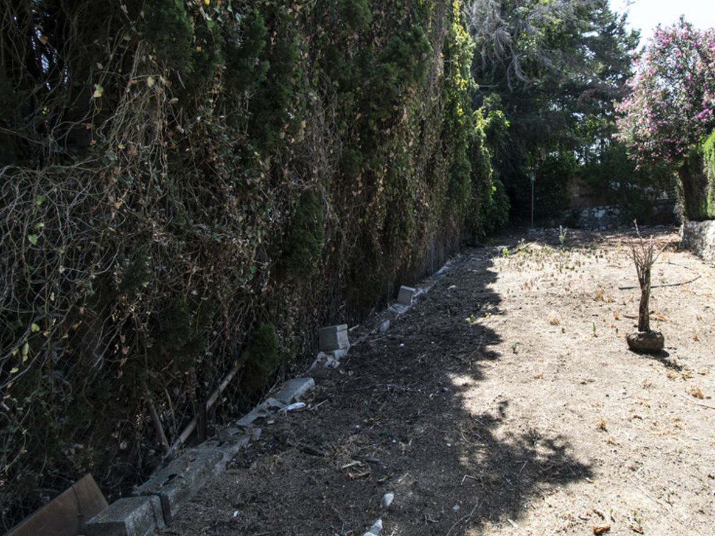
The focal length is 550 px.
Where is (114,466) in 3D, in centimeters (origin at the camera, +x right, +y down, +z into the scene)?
(-119, 98, 308)

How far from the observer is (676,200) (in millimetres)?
14501

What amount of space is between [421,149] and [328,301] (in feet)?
9.35

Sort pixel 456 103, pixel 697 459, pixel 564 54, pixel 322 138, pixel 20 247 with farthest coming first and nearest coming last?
pixel 564 54 → pixel 456 103 → pixel 322 138 → pixel 697 459 → pixel 20 247

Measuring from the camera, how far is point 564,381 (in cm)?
426

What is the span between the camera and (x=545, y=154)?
17869mm

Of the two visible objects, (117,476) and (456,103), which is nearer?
(117,476)

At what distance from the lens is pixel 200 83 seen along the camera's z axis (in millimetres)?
3063

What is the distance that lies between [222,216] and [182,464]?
1.35 metres

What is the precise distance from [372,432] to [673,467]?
186 cm

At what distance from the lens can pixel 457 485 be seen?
306cm

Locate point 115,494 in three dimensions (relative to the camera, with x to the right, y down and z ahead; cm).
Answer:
(-116, 110, 304)

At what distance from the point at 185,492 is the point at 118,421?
487 mm

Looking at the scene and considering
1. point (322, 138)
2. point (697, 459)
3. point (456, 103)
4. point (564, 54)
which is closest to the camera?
point (697, 459)

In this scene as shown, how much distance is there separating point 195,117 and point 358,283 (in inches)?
122

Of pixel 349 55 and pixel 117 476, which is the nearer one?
pixel 117 476

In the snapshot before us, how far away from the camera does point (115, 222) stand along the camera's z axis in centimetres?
264

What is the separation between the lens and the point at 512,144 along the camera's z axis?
54.2 ft

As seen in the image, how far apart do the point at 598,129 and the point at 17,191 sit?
67.7 feet

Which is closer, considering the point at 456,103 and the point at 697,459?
the point at 697,459

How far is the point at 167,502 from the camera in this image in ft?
9.56

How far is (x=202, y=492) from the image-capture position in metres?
3.13

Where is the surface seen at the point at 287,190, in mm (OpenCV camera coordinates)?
(-480, -573, 4052)
